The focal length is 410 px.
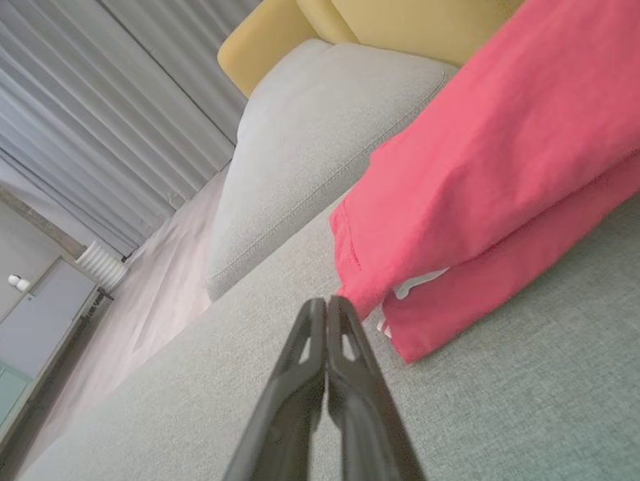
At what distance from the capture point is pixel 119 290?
316.2 cm

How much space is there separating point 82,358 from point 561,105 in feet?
9.612

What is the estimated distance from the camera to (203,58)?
3.511 meters

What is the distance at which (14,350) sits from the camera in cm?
219.7

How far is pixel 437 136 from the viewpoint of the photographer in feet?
0.729

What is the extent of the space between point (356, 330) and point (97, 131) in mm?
4202

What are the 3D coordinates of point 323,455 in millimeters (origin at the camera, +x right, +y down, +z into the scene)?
(1, 106, 192)

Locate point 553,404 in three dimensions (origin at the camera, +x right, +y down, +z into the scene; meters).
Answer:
(0.088, 0.062, 0.147)

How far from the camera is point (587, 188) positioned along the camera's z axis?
161 mm

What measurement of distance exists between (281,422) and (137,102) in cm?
404.9

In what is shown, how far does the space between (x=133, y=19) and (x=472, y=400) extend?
3967 millimetres

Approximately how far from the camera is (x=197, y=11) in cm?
336.7

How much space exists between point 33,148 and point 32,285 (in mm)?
1707

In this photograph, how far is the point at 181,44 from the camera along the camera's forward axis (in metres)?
3.452

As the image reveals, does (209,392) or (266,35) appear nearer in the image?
(209,392)

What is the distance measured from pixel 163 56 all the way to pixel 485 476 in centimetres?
393.7

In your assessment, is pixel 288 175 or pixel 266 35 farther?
pixel 266 35

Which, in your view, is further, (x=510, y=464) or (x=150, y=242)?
(x=150, y=242)

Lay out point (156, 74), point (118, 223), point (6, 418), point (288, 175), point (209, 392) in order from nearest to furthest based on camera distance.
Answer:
point (209, 392), point (288, 175), point (6, 418), point (156, 74), point (118, 223)

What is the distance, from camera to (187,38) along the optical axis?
3.437 meters

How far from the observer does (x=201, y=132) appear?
3.753 metres

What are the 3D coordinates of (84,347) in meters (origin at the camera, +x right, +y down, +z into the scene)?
(-1.584, 0.719, 2.658)

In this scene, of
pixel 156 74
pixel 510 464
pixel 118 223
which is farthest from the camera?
pixel 118 223
